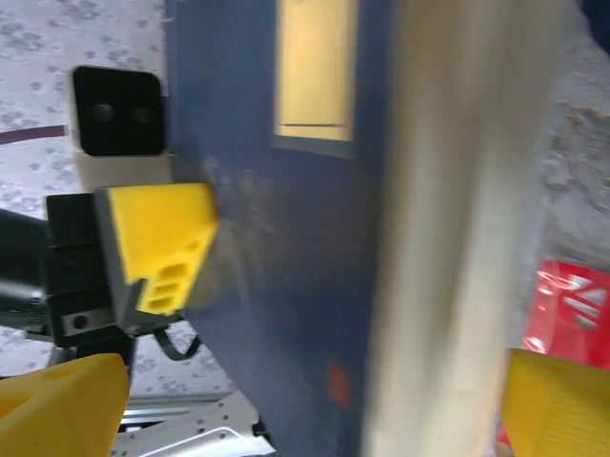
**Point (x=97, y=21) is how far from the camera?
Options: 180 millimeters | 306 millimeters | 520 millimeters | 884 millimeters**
520 millimeters

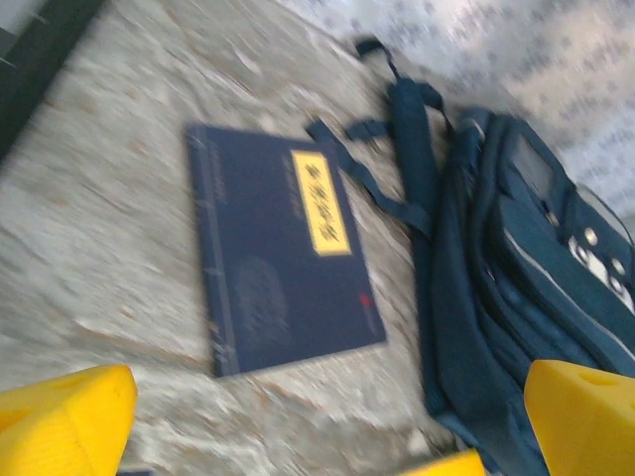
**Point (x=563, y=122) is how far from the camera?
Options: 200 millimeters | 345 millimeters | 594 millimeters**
594 millimeters

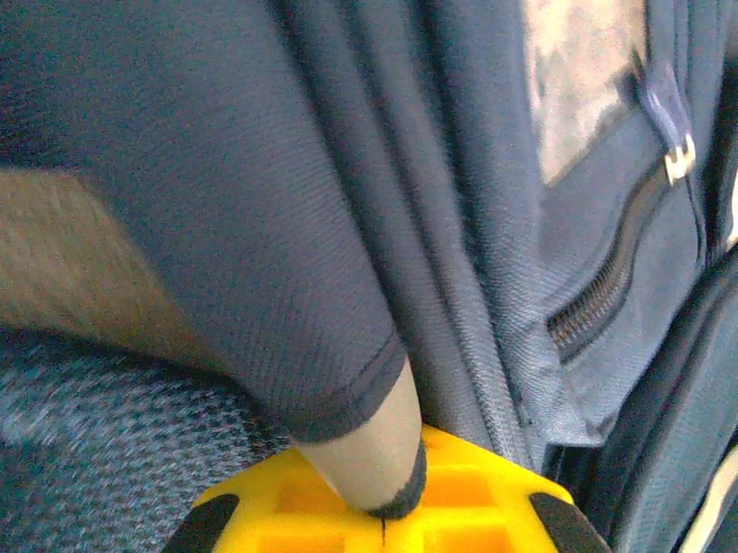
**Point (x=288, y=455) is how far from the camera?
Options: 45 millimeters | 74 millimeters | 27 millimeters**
74 millimeters

